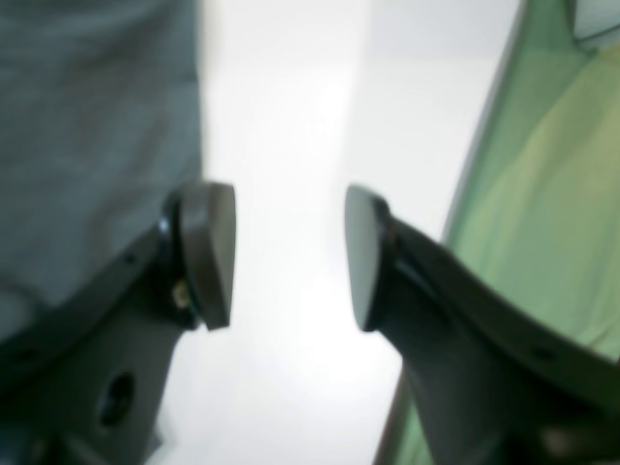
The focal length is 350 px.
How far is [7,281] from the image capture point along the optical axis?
0.581ft

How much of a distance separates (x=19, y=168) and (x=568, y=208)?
1.217 feet

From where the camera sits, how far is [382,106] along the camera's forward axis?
239 mm

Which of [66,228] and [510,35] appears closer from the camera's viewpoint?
[66,228]

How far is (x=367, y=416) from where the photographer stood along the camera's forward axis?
24.6 cm

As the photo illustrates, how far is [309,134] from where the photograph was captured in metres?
0.225

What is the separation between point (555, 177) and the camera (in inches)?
11.09

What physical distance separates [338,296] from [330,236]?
0.132 ft

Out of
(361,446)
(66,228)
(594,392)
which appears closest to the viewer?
(594,392)

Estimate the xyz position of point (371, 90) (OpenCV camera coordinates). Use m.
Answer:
(0.040, -0.093, 0.236)

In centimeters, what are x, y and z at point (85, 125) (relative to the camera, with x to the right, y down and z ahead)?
(-12.3, -5.9, 18.7)

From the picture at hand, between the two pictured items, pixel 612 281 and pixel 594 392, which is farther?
pixel 612 281

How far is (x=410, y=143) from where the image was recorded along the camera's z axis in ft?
0.806

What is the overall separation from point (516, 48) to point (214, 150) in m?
0.234

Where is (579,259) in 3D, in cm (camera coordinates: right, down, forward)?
(21.3, 2.2, 29.2)

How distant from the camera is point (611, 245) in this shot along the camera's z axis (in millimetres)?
301

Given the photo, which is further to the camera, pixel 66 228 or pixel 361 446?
pixel 361 446

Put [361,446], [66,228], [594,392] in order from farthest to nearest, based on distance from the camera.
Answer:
1. [361,446]
2. [66,228]
3. [594,392]

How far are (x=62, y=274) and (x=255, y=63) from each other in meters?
0.164

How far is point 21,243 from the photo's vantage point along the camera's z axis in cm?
17.8

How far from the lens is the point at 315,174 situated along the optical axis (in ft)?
0.744

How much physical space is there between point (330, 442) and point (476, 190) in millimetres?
203

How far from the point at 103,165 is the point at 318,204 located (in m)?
0.128
